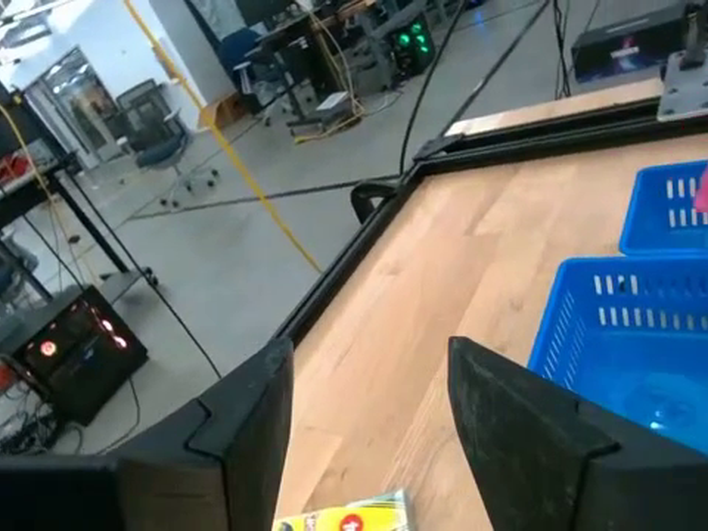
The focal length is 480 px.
Question: Depth of point <524, 226> from the viewer? Answer in cm.
Answer: 49.3 centimeters

Question: Depth of point <44, 65> from the viewer? Answer in cm.
Answer: 404.3 centimeters

Question: Depth of point <416, 331> from the viewer? Answer in cm.
Answer: 42.8 centimeters

Question: Depth of point <379, 432> from the viewer? Answer in cm.
Answer: 35.0 centimeters

Question: Depth of point <429, 239> from the viewer? Answer in cm.
Answer: 54.5 centimeters

